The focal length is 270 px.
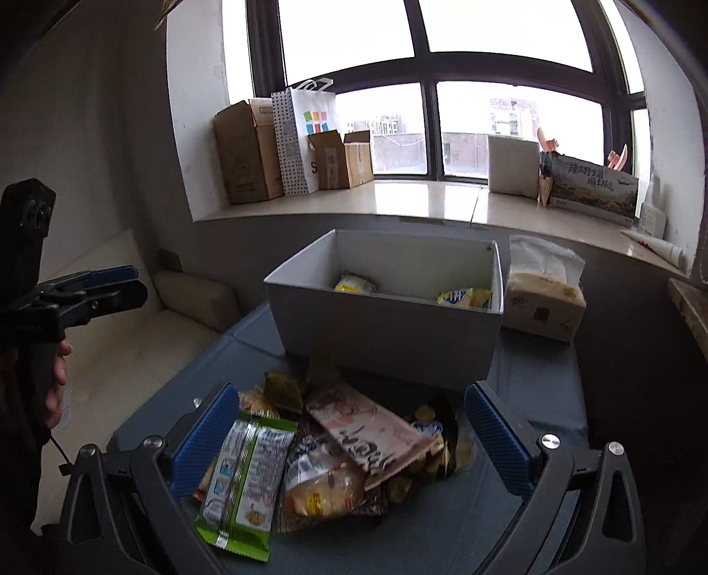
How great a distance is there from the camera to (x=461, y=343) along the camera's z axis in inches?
10.36

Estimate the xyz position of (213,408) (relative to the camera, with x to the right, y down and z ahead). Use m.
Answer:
(-0.048, 0.036, 0.083)

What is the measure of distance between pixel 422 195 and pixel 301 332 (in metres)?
0.52

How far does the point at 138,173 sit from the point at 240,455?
4.455 ft

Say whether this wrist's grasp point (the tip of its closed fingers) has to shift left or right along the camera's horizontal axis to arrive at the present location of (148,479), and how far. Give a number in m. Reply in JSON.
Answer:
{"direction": "left", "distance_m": 0.052}

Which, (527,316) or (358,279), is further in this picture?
(358,279)

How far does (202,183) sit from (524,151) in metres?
1.09

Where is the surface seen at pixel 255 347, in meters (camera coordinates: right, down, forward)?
(-0.151, 0.066, 0.417)

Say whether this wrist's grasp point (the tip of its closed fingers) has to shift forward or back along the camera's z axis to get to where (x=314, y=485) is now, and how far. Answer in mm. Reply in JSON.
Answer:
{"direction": "forward", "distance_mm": 67}

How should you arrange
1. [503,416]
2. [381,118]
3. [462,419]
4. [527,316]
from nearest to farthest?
[503,416] < [462,419] < [527,316] < [381,118]

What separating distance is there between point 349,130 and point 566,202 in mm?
878

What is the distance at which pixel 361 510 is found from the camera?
177mm

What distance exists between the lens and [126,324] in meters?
0.97

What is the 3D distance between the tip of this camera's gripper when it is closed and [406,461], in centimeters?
10.2

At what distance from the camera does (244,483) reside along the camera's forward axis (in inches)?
7.86

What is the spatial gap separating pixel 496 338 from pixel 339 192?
721 millimetres

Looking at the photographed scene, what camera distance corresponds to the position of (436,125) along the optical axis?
800 mm

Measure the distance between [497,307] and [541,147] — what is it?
0.75 metres

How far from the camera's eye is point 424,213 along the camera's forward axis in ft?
1.68

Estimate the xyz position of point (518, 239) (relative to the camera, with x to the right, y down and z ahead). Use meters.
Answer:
(0.261, -0.104, 0.351)

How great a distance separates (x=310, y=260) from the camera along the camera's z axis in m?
0.44

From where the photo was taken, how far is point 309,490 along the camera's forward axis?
0.19m

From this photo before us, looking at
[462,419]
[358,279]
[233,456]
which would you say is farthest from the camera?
[358,279]

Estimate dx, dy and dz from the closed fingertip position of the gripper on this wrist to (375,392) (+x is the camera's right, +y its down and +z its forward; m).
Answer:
(0.030, 0.068, 0.190)

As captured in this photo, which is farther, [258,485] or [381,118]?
[381,118]

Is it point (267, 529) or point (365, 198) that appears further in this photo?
point (365, 198)

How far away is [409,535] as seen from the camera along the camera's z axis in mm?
170
